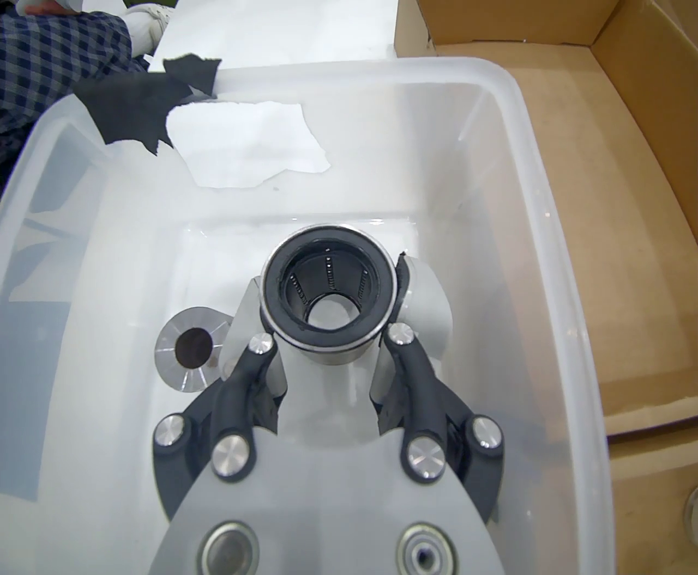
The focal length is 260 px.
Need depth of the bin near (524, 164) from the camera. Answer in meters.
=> roughly 0.082 meters
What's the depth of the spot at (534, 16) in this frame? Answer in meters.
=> roughly 0.206 meters
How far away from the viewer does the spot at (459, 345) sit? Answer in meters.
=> roughly 0.128 meters
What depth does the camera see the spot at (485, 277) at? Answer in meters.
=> roughly 0.103 meters
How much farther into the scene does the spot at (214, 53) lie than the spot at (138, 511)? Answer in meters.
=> roughly 0.118 meters
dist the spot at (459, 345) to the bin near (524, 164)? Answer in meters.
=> roughly 0.085 meters
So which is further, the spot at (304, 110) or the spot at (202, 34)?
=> the spot at (202, 34)
